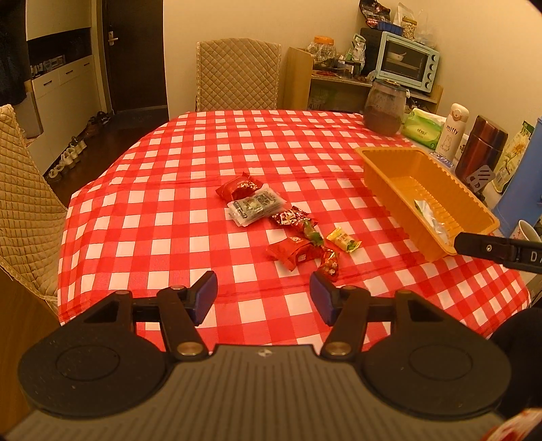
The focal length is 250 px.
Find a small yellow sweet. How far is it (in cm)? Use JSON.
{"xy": [343, 239], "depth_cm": 34.6}
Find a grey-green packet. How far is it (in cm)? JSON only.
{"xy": [255, 207], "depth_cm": 37.0}
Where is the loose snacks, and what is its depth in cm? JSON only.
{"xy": [291, 217], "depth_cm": 36.8}
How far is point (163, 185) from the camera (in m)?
0.422
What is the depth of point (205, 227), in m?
0.363
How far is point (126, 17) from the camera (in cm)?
189.9
